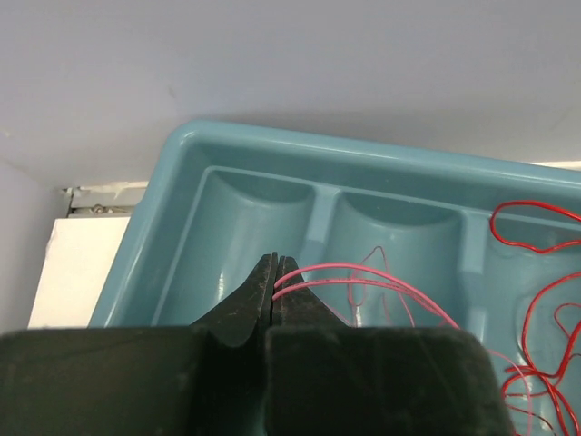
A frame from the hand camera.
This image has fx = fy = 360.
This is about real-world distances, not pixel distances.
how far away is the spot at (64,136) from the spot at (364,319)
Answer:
31 cm.
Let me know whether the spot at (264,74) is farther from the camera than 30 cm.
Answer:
No.
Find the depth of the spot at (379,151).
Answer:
26 cm.
